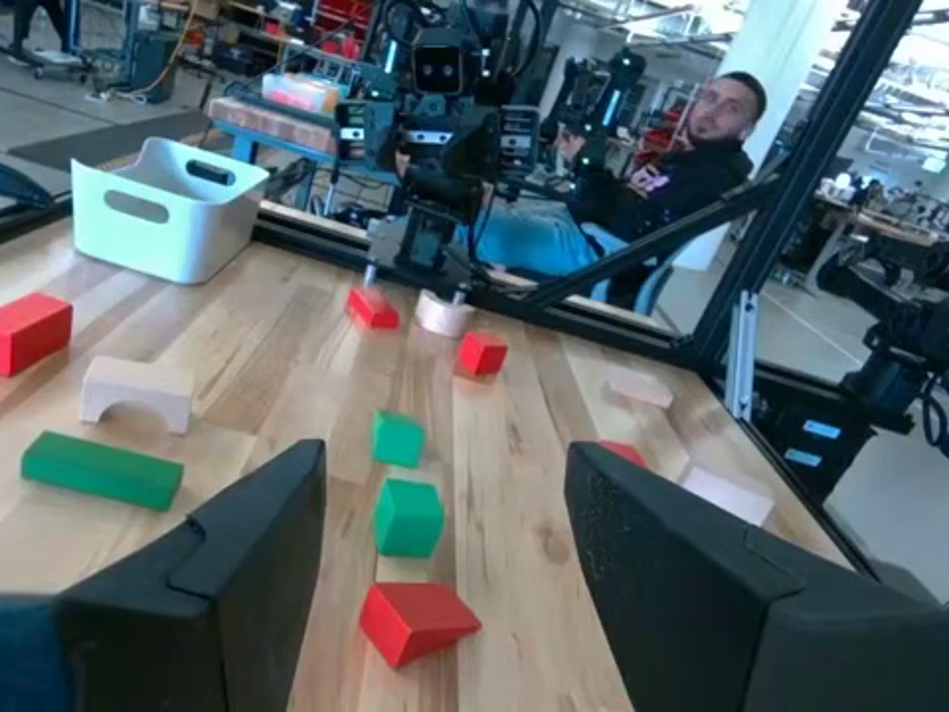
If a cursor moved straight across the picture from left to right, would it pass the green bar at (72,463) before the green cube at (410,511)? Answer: yes
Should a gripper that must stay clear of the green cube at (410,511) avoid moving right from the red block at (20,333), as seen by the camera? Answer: yes
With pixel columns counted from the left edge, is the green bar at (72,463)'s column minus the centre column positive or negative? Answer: negative
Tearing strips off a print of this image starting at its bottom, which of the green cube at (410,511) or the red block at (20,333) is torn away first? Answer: the green cube
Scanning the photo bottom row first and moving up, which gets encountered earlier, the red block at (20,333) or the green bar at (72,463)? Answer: the green bar
